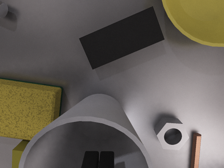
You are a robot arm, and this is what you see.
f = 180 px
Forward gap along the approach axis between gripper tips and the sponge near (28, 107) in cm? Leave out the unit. 5.1
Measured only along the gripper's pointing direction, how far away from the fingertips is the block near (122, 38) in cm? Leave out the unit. 6.7
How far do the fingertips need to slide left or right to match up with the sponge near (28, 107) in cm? 7.7 to the left
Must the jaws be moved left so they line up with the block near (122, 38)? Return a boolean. False
